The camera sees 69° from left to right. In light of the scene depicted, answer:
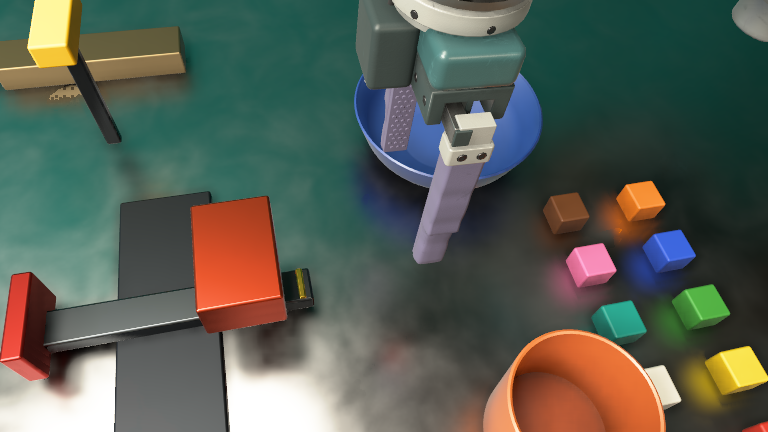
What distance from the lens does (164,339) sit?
386 mm

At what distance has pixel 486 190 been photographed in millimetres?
489

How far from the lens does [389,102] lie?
35.5cm

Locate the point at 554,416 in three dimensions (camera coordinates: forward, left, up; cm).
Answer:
(38.0, -11.6, -13.6)

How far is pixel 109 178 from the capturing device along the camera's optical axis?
46.7 centimetres

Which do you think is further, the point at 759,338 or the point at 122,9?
the point at 122,9

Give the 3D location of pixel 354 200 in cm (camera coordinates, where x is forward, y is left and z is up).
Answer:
(47.3, 2.5, 1.3)

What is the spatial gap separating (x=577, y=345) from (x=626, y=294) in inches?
4.54

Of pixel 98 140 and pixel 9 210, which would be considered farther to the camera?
pixel 98 140

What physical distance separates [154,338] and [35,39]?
0.209 meters

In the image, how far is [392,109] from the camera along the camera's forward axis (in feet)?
1.168

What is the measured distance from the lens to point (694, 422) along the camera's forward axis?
391 millimetres

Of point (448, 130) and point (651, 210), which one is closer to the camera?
point (448, 130)

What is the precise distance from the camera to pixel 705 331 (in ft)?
1.410

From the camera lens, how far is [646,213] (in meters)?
0.473

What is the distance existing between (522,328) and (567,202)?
11.4cm

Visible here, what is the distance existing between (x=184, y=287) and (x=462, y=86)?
27.0 centimetres

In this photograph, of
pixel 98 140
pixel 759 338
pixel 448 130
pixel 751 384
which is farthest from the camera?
pixel 98 140

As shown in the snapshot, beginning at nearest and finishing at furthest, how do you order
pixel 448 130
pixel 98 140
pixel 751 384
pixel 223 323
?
pixel 448 130
pixel 223 323
pixel 751 384
pixel 98 140

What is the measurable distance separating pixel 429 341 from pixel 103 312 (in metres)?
0.227

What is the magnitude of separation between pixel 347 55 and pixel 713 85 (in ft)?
1.257

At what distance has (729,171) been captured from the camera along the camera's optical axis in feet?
1.709

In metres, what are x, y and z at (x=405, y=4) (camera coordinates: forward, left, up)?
(0.228, -0.009, 0.086)
